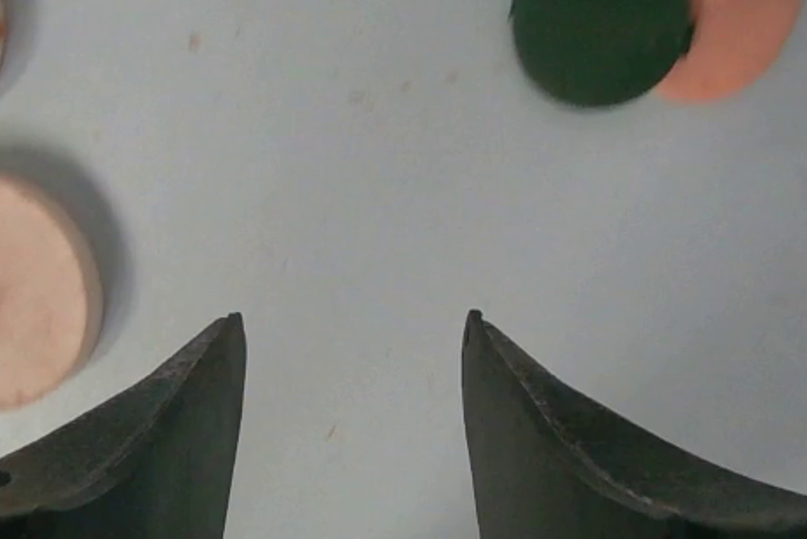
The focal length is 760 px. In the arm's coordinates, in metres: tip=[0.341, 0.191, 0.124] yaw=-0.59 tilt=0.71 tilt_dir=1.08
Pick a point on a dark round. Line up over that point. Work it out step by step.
Dark round: at (600, 4)
Where the gripper would land: (377, 237)
Error right in the image: about 0.065 m
Error up in the image: about 0.075 m
Image right, in the arm's axes = (cos(yaw), sin(yaw)) = (cos(-0.59), sin(-0.59)) = (0.831, -0.556)
Image up, in the arm's axes = (-sin(yaw), cos(yaw)) = (0.556, 0.831)
Move = error right * image right + error up * image up = 0.065 * (0.831, -0.556) + 0.075 * (0.556, 0.831) = (0.096, 0.026) m
New position = tip + move = (0.341, 0.191) + (0.096, 0.026) = (0.437, 0.217) m
Distance to move = sqrt(0.096^2 + 0.026^2) = 0.099 m
Lined up before the move (within 0.02 m)? 0.099 >= 0.02, so no
